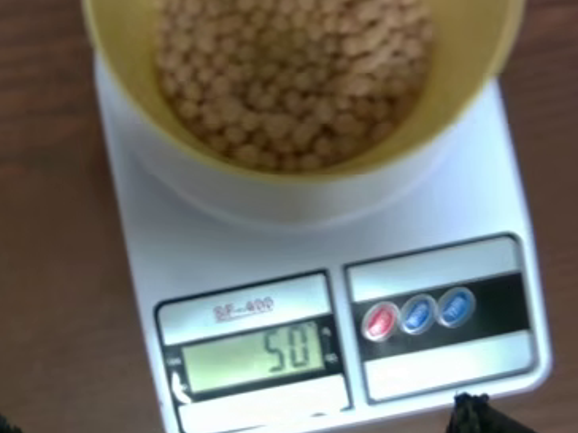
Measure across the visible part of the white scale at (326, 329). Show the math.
True span ≈ 15.1 cm
Opposite edges: (131, 264), (521, 191)
Apparent span = √((521 − 131)² + (264 − 191)²) = 397 px
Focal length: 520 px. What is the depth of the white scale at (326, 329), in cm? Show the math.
Depth = focal length × true span / apparent span = 520 × 15.1 / 397 = 19.8 cm
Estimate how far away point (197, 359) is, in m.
0.20
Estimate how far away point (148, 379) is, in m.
0.22
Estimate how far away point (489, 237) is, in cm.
19.6
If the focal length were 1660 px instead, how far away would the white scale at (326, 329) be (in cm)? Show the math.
Depth = focal length × true span / apparent span = 1660 × 15.1 / 397 = 63.1 cm
